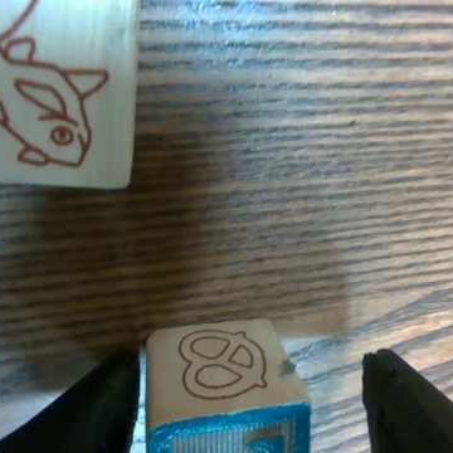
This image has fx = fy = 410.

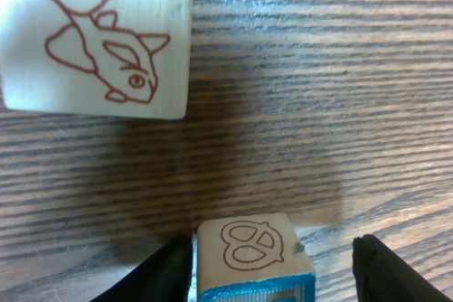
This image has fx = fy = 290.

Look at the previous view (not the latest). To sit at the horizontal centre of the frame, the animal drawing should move right.
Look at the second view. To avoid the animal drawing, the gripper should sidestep right.
